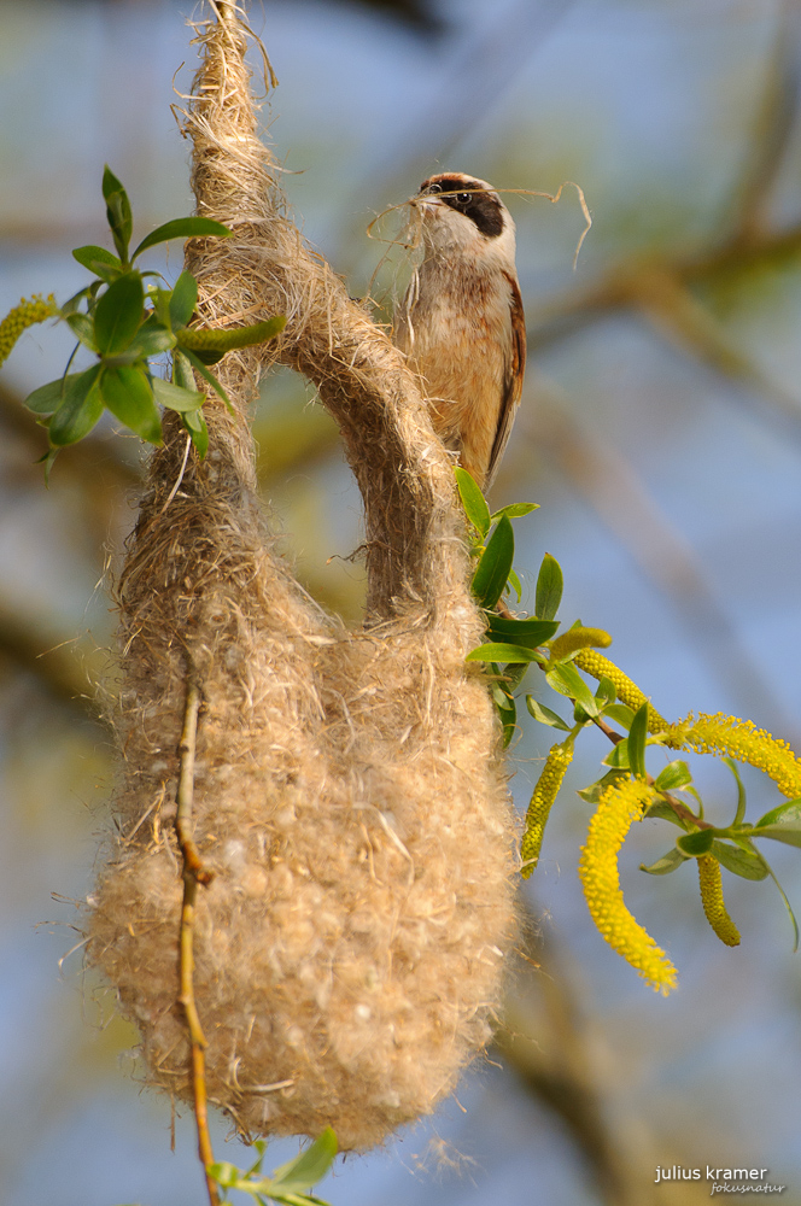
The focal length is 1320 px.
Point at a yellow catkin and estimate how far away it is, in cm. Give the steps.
Pixel: (608, 883)
Endpoints: (606, 791), (659, 991)
Span in the image = sqrt((659 - 606)^2 + (991 - 791)^2) = 207 px
True span ≈ 4.6 cm
Depth = focal length * true span / span in the image = 1320 * 4.6 / 207 = 29.3 cm
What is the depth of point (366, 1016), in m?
0.299
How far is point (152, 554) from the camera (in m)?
0.339
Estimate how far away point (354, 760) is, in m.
0.325
